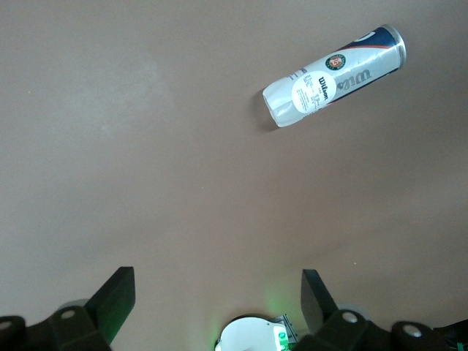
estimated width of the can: 69 mm.
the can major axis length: 220 mm.
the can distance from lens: 427 mm.
